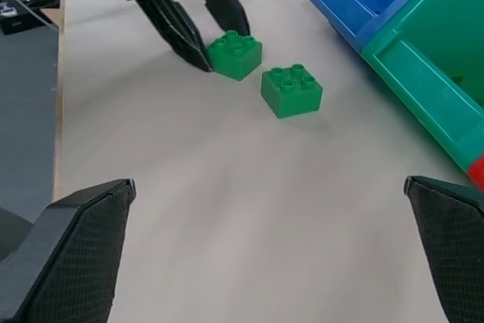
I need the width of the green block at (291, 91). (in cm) 4.0
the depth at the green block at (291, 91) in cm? 25.9
